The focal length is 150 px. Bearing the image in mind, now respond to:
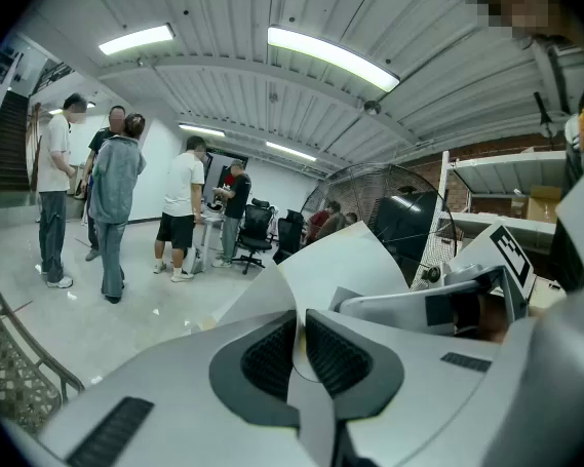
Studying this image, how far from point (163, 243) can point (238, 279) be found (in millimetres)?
1097

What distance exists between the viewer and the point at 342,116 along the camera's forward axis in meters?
2.189

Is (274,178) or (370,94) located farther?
(274,178)

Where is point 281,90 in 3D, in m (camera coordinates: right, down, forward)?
(-0.192, -2.251, 1.941)

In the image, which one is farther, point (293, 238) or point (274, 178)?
point (274, 178)

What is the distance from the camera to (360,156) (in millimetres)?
3374

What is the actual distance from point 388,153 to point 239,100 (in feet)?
10.231

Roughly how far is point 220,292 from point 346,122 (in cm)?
327.8

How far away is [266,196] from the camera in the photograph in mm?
4879

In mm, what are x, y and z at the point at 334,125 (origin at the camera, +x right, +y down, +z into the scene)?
(772, -2043, 2521)

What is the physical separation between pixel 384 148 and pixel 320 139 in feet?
4.620

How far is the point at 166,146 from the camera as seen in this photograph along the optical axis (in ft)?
10.092

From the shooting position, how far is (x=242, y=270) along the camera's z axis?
2.459 meters

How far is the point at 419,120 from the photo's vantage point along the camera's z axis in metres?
1.531

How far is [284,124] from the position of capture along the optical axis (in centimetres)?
295.9

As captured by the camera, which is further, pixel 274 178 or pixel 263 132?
pixel 274 178

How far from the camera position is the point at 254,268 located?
2.652 meters
